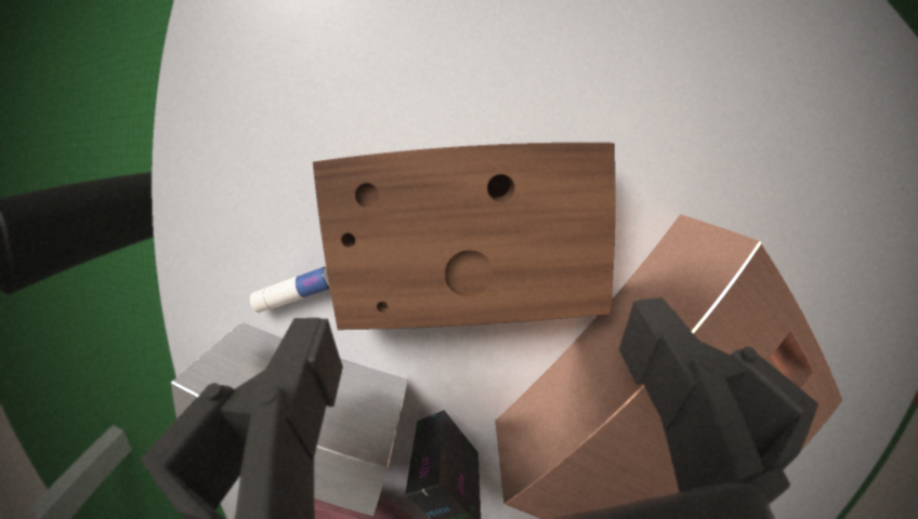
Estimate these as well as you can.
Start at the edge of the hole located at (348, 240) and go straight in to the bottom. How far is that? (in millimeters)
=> ~8 millimeters
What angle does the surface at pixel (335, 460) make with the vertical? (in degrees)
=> ~90 degrees
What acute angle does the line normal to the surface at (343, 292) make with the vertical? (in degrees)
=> ~0 degrees
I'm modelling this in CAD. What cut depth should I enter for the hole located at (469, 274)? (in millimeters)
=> ~3 millimeters
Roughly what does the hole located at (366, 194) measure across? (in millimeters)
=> ~9 millimeters
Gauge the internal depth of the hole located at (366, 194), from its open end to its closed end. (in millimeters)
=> ~4 millimeters
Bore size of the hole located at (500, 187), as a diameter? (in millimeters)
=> ~10 millimeters
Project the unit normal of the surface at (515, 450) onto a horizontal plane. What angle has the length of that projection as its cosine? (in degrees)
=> ~0 degrees
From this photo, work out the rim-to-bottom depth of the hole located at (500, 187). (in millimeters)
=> ~15 millimeters
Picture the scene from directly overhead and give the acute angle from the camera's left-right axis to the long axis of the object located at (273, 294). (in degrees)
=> ~19 degrees
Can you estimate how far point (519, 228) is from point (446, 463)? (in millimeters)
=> ~108 millimeters
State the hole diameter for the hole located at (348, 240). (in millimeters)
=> ~6 millimeters
